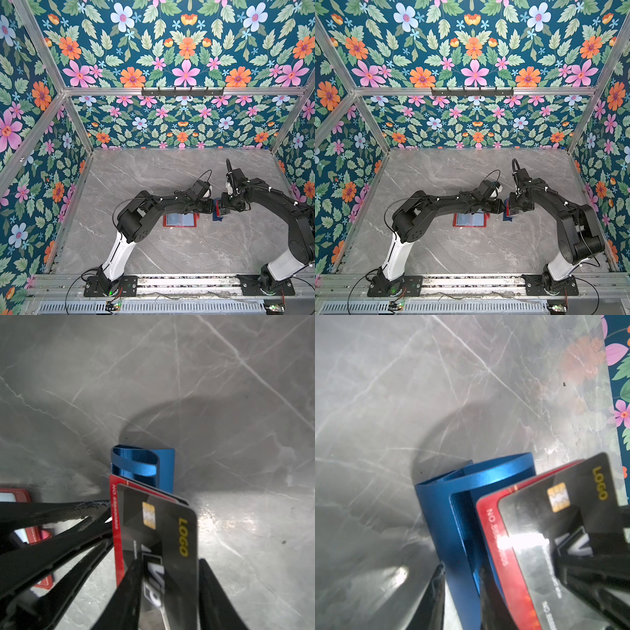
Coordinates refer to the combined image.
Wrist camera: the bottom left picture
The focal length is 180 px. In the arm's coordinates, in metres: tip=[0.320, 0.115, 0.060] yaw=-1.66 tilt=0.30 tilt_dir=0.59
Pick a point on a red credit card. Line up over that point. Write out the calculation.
Red credit card: at (115, 507)
Where the gripper would land: (165, 569)
Offset right in the image ≈ -0.032 m
Offset up in the image ≈ 0.026 m
Image right, in the arm's axes = (cos(yaw), sin(yaw)) = (cos(-1.66), sin(-1.66)) = (-0.089, -0.996)
Image up, in the arm's axes = (-sin(yaw), cos(yaw)) = (0.996, -0.089)
Move = offset right · image right + offset up · image up = -0.032 · (-0.089, -0.996) + 0.026 · (0.996, -0.089) = (0.029, 0.030) m
New position = tip + move = (0.320, 0.115) + (0.029, 0.030) = (0.349, 0.145) m
Length of the move = √(0.029² + 0.030²) = 0.042 m
Lined up before the move (within 0.02 m)? 0.042 ≥ 0.02, so no
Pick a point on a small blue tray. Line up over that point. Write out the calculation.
Small blue tray: at (165, 467)
Where the gripper would land: (165, 569)
Offset right in the image ≈ -0.009 m
Offset up in the image ≈ 0.042 m
Image right, in the arm's axes = (cos(yaw), sin(yaw)) = (cos(-1.66), sin(-1.66)) = (-0.089, -0.996)
Image up, in the arm's axes = (-sin(yaw), cos(yaw)) = (0.996, -0.089)
Move = offset right · image right + offset up · image up = -0.009 · (-0.089, -0.996) + 0.042 · (0.996, -0.089) = (0.043, 0.005) m
New position = tip + move = (0.320, 0.115) + (0.043, 0.005) = (0.363, 0.120) m
Length of the move = √(0.043² + 0.005²) = 0.043 m
Lined up before the move (within 0.02 m)? 0.043 ≥ 0.02, so no
